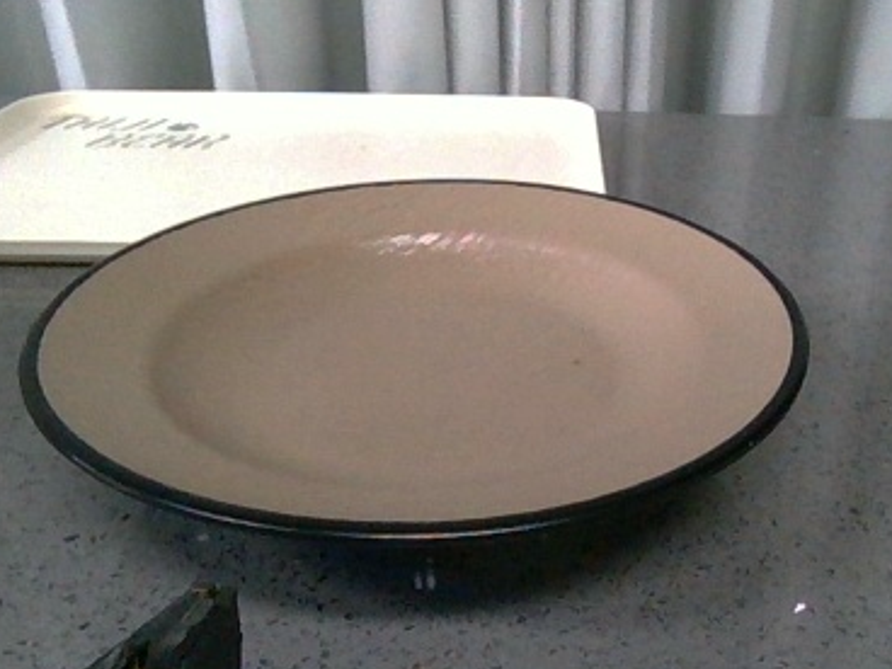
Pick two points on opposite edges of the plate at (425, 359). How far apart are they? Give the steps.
Real size ≈ 21.1 cm
Edge pixels: (23, 382), (805, 338)
Size in the image = √((805 − 23)² + (382 − 338)²) = 783 px
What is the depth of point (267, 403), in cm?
30.1
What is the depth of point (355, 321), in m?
0.34
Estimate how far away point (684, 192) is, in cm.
55.1
